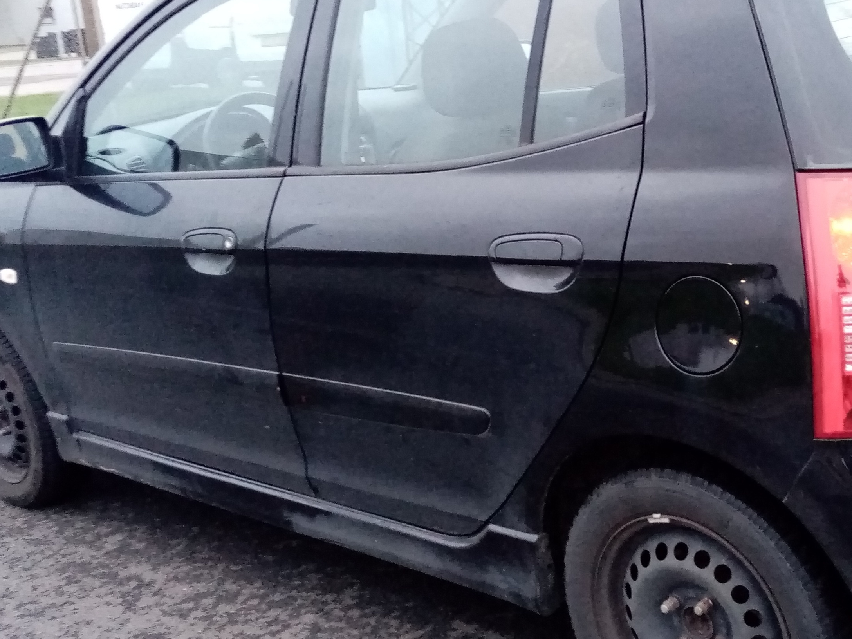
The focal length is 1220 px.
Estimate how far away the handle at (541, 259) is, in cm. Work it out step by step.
Edges: (489, 257), (582, 257)
True size ≈ 15.1 cm
Apparent size = 582 - 489 = 93 px
Distance = focal length · true size / apparent size = 1220 · 15.1 / 93 = 198.1 cm
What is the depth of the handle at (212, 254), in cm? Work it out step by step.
Edges: (181, 245), (236, 245)
True size ≈ 11.6 cm
Apparent size = 236 - 181 = 55 px
Distance = focal length · true size / apparent size = 1220 · 11.6 / 55 = 257.3 cm
